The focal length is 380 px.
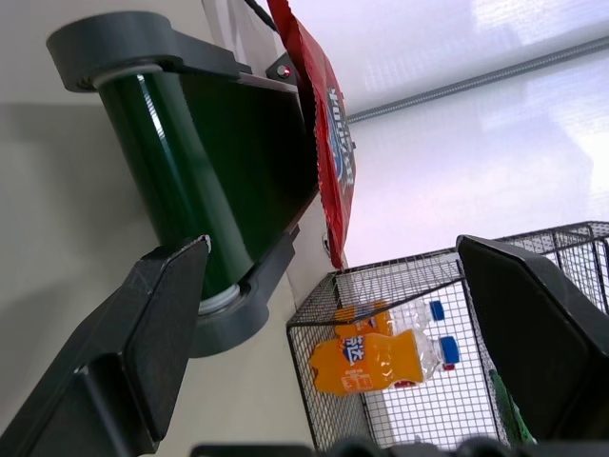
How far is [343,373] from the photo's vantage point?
404 mm

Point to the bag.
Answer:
[330,143]

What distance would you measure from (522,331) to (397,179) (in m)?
0.720

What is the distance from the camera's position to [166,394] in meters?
0.074

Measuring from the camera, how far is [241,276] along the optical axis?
0.137m

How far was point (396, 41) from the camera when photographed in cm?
70.5

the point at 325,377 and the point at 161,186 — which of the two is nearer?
the point at 161,186

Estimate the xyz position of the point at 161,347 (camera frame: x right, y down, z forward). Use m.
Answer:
(-0.027, 0.023, 0.072)

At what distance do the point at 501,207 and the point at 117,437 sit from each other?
0.809m

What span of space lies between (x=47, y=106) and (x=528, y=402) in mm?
190

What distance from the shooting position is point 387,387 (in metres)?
0.403

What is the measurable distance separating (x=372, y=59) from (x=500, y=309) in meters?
0.727

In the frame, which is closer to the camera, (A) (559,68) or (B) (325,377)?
(B) (325,377)

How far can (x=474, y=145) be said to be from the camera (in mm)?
735

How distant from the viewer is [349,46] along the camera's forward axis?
720mm

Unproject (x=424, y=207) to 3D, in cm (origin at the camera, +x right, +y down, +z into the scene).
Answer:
(24.8, -4.5, 77.3)

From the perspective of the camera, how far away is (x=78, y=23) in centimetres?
10.6

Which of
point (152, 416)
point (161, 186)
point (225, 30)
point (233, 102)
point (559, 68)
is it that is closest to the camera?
point (152, 416)
